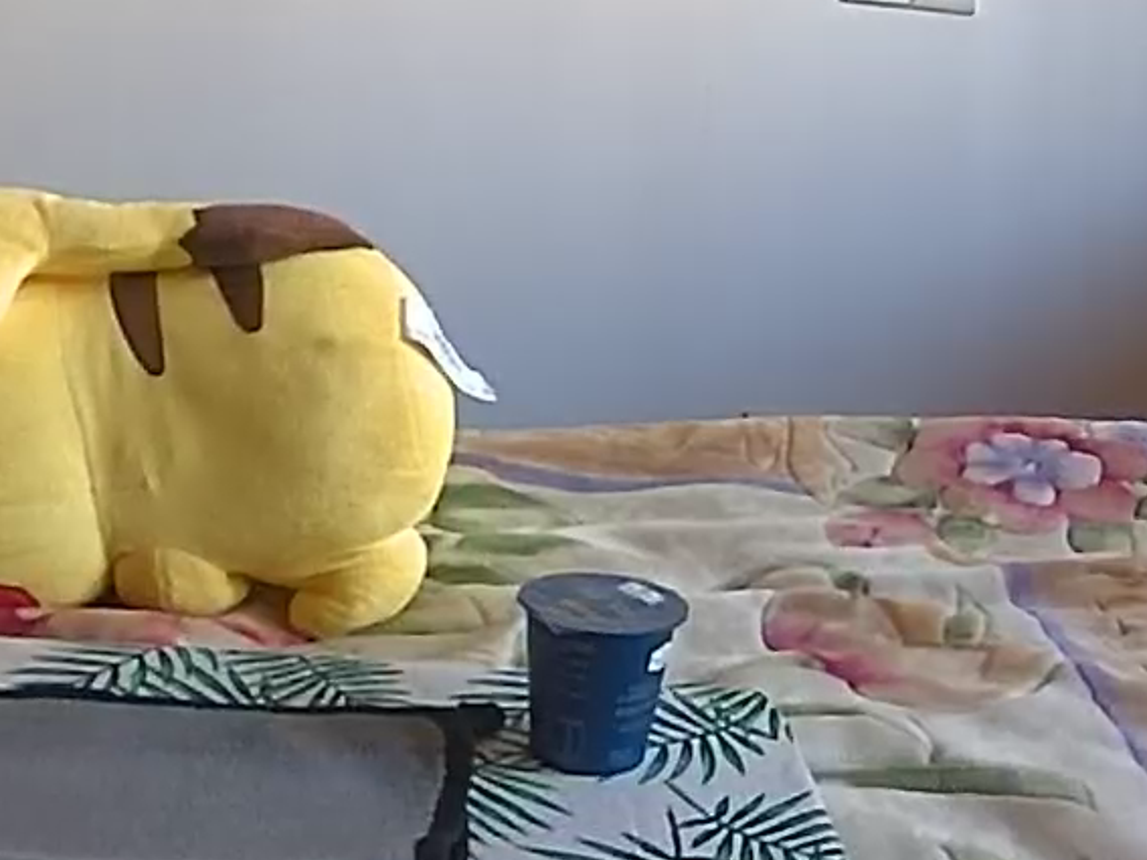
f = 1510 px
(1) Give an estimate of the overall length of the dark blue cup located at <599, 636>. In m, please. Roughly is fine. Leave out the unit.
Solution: 0.08
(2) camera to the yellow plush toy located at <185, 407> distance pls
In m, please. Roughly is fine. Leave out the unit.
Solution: 0.77
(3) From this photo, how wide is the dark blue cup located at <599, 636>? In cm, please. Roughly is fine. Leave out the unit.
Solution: 5
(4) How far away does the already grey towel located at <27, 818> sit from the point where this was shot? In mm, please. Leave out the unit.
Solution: 506
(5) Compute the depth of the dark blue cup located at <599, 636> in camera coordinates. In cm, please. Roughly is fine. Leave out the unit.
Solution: 57
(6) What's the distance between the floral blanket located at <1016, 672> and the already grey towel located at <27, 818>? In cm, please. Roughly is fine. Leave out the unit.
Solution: 51
